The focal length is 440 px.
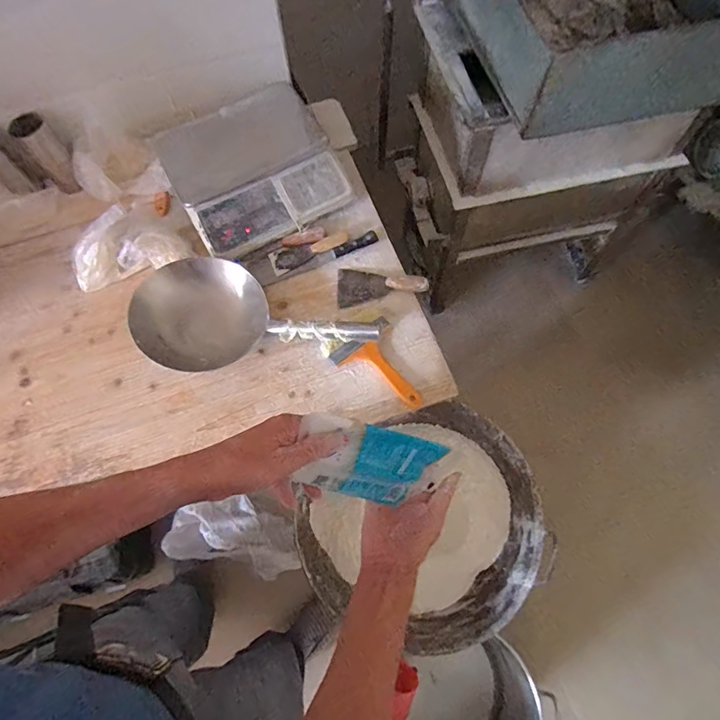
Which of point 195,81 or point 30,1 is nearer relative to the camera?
point 30,1

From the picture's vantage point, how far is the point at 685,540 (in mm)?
1568

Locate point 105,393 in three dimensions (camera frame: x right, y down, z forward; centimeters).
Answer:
(-46.0, 6.1, 80.4)

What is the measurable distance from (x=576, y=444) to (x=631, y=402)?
0.877 feet

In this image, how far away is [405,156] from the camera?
1464mm

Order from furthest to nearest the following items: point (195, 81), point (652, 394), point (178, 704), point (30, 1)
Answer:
point (652, 394), point (195, 81), point (30, 1), point (178, 704)

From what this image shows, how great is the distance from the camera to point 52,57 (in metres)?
0.840

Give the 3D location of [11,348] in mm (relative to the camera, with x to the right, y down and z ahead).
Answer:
(-674, -23, 858)

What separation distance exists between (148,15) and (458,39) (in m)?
0.668

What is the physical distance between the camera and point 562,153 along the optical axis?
107.8 centimetres

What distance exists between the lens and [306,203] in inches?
35.31

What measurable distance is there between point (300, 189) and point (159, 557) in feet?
3.316

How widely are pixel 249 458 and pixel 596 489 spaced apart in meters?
1.762

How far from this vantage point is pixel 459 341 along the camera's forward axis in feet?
5.452

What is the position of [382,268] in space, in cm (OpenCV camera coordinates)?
(4.4, -18.2, 87.9)

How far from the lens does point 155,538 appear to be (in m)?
1.184

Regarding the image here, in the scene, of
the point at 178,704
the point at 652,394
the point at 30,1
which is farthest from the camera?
the point at 652,394

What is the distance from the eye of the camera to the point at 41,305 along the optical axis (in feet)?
2.923

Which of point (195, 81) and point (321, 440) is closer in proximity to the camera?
point (321, 440)

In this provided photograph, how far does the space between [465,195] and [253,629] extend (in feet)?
4.097

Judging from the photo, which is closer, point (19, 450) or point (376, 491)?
point (376, 491)

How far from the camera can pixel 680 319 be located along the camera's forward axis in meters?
1.809

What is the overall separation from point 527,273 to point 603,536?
1.036 meters
